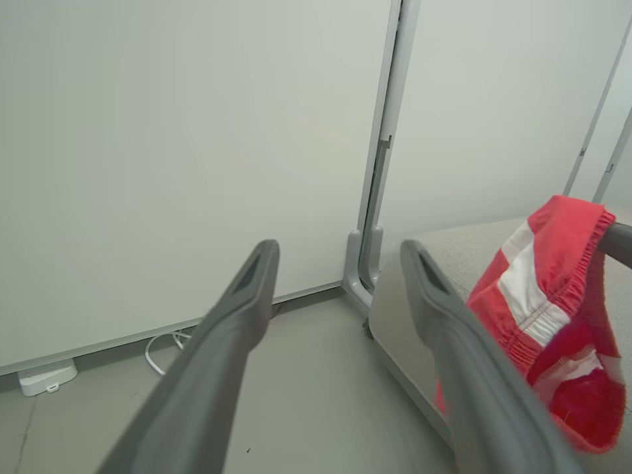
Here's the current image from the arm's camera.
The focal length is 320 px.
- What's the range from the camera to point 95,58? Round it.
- ~49 centimeters
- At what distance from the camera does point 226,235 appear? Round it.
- ~71 centimeters
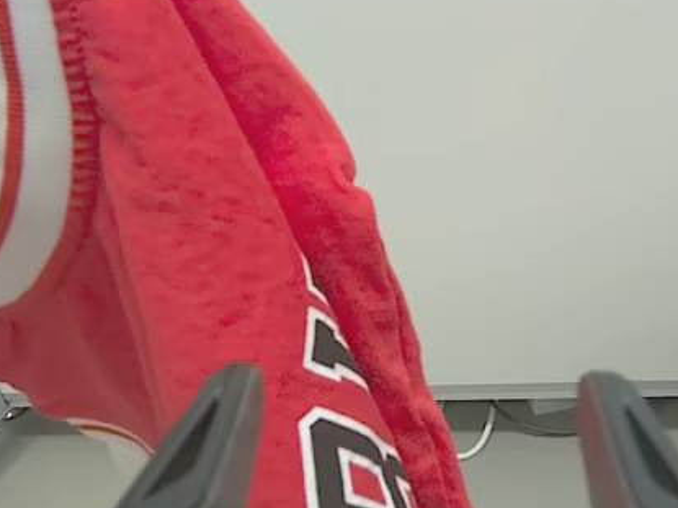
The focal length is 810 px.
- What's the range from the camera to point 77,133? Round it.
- ~15 centimeters
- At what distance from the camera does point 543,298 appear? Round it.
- ~76 centimeters
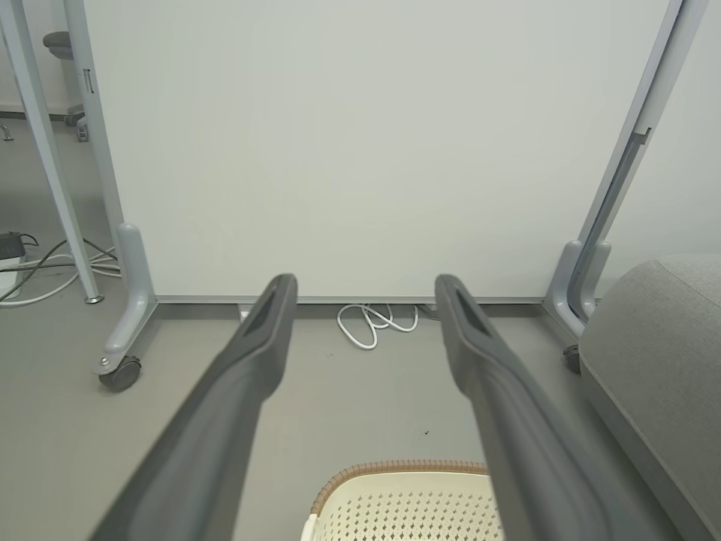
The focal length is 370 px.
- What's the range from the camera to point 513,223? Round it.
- ~77 centimeters
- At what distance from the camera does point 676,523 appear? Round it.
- ~46 centimeters
